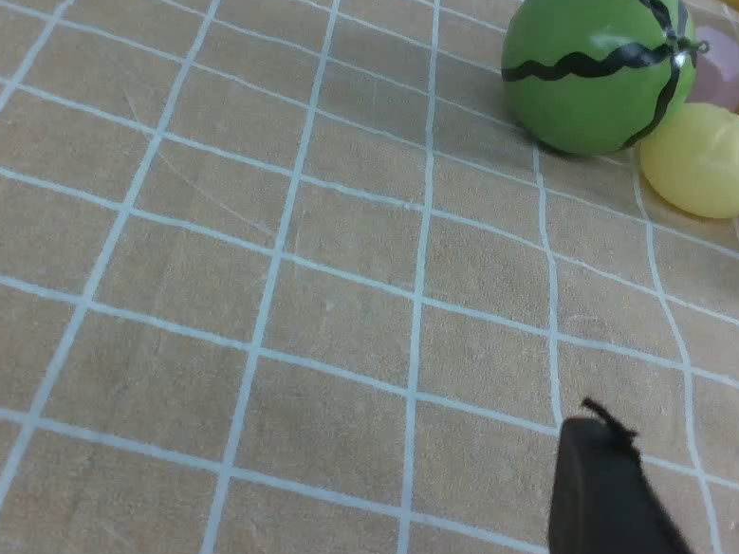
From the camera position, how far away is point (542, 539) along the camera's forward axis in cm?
22.7

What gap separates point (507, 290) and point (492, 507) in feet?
0.27

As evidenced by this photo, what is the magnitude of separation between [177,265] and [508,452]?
107mm

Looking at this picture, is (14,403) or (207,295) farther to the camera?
(207,295)

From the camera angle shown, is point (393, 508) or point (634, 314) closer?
point (393, 508)

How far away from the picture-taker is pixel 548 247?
0.31 m

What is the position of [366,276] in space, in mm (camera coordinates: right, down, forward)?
(-1, 0, 268)

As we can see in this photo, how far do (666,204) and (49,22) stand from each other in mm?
250

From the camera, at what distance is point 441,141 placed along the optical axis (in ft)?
1.09

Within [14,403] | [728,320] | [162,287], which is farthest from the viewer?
[728,320]

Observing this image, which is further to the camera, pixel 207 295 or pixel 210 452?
pixel 207 295

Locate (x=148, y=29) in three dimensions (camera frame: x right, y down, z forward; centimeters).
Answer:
(-8.0, -8.9, 30.7)

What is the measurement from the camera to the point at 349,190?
0.29 meters

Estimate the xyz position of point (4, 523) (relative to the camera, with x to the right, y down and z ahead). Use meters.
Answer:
(-0.076, 0.051, 0.179)

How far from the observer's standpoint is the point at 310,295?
0.25 metres

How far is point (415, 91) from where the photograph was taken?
0.35m

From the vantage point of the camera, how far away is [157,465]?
200 mm

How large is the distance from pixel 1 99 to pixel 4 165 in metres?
0.03

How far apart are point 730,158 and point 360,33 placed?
15.9 centimetres

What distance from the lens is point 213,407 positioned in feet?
0.71

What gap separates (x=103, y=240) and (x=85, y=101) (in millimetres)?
59

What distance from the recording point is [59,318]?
0.710ft

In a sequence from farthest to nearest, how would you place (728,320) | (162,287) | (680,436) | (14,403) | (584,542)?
(728,320)
(680,436)
(162,287)
(14,403)
(584,542)
